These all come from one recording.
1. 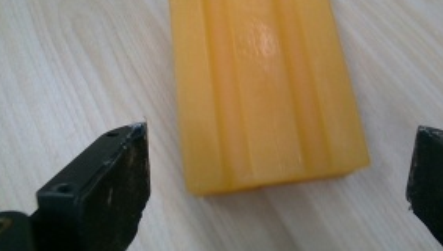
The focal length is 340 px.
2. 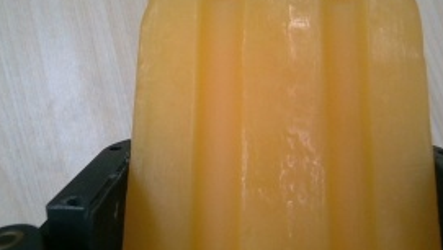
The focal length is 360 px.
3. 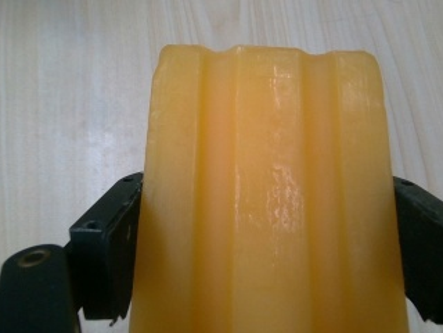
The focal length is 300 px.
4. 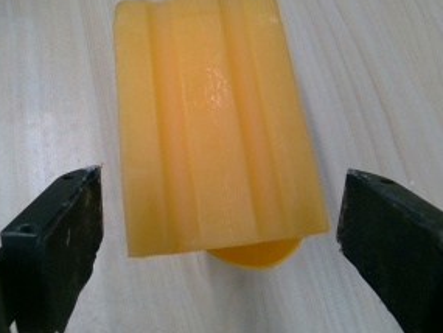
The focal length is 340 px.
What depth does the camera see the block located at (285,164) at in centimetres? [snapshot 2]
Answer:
7.7 cm
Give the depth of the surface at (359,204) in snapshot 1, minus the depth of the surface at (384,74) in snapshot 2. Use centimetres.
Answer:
6.9 cm
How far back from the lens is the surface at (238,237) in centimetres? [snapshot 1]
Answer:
15.2 cm
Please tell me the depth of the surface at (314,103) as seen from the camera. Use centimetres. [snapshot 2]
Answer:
7.9 cm
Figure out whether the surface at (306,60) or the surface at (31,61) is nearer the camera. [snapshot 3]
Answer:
The surface at (306,60)
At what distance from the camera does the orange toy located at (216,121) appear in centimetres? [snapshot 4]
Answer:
12.7 cm
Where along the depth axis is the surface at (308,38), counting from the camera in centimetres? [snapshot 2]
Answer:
8.3 cm
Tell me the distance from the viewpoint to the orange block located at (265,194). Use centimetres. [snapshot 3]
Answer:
7.8 cm
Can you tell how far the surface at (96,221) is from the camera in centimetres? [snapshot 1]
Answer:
7.0 cm
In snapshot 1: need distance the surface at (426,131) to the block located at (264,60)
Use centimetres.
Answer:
7.2 cm
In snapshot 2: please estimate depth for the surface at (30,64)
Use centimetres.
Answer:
20.8 cm
